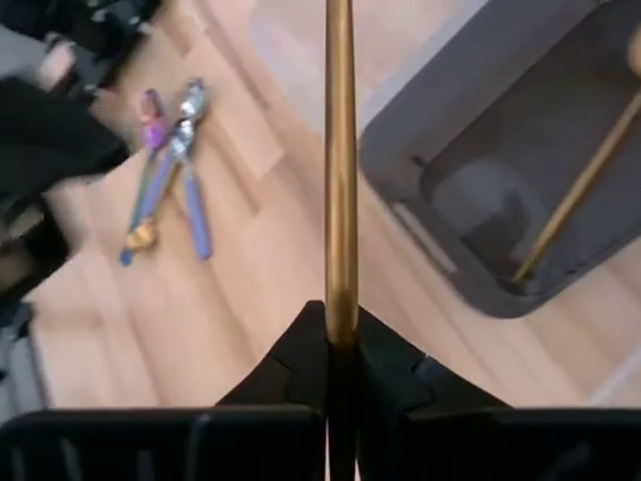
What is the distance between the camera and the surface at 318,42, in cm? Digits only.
40.2
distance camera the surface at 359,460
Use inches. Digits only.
3.2
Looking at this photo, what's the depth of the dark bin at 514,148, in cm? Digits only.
30.1
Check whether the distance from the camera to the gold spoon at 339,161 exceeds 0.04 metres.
Yes.
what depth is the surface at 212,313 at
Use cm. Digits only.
42.4
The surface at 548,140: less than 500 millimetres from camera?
Yes.
